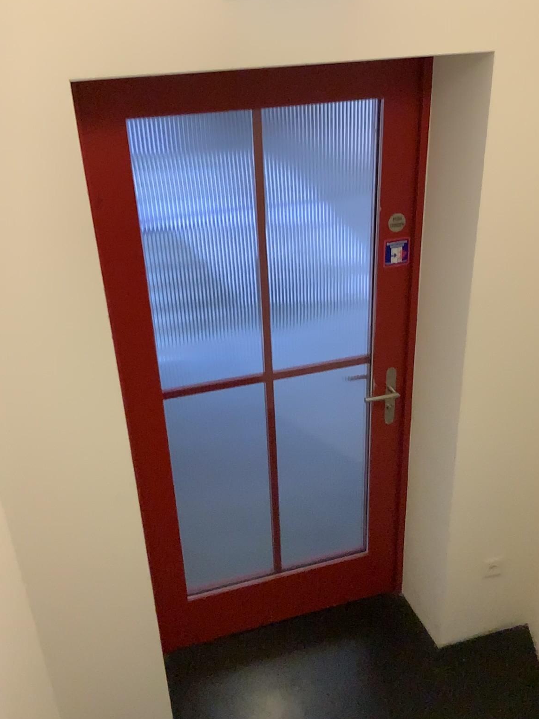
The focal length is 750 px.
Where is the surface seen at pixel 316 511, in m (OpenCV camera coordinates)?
(0.23, 0.74, 3.62)

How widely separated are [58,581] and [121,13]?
1.52 meters

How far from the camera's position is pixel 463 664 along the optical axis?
2.76m

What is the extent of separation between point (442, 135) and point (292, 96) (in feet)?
1.48

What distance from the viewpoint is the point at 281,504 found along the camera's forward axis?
366 cm

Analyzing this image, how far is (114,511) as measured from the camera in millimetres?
2129

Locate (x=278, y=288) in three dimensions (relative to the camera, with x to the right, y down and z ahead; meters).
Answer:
(0.05, -0.38, 4.00)

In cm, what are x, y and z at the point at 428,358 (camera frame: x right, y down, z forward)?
(54, 0, 251)

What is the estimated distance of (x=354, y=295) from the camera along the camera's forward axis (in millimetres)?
3507

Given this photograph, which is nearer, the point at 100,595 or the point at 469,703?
the point at 100,595

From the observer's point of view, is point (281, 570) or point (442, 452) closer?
point (442, 452)

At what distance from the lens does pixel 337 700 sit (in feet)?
8.68

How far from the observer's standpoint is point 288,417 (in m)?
4.10

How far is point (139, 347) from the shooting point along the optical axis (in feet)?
7.59

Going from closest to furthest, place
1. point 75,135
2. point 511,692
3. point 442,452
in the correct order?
point 75,135
point 442,452
point 511,692

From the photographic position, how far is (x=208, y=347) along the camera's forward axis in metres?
4.36

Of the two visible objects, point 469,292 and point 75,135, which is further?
point 469,292

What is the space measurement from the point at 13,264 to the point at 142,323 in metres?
0.59

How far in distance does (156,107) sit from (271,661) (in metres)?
2.02

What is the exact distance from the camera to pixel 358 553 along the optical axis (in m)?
3.07

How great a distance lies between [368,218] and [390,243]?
75 cm

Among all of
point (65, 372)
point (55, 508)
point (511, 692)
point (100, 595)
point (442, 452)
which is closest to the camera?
point (65, 372)

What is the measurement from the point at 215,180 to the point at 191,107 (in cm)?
187
